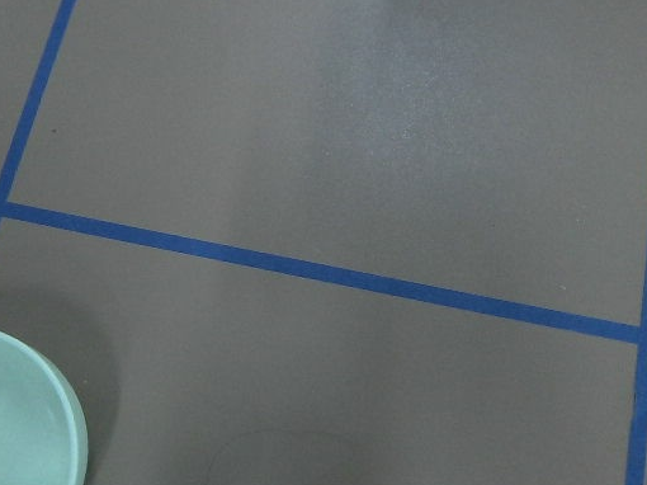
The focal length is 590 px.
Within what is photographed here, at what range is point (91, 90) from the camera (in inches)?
15.00

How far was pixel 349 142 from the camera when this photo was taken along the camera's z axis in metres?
0.370

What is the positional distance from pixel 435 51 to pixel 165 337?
9.78 inches

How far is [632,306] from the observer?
0.347 meters

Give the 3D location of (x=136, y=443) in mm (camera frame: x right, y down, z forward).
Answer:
(-108, 116, 339)

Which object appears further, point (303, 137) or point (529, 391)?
point (303, 137)

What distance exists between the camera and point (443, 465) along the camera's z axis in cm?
33.3

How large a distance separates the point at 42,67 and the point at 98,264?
0.142 meters

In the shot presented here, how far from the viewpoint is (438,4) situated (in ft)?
1.265

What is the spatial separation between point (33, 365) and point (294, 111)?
21.1cm

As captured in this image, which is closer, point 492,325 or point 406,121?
point 492,325

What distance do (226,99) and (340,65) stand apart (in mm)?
78

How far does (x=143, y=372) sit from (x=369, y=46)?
249 mm

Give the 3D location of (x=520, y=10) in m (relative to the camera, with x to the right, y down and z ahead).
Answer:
(0.130, -0.152, 0.383)

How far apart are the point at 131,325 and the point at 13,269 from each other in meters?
0.084

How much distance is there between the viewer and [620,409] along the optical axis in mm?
336

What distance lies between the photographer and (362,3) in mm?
387

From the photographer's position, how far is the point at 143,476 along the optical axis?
0.336 metres

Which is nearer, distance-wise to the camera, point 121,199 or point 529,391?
point 529,391

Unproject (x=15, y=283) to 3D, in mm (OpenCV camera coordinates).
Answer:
(-190, 25, 359)

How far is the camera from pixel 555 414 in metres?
0.337
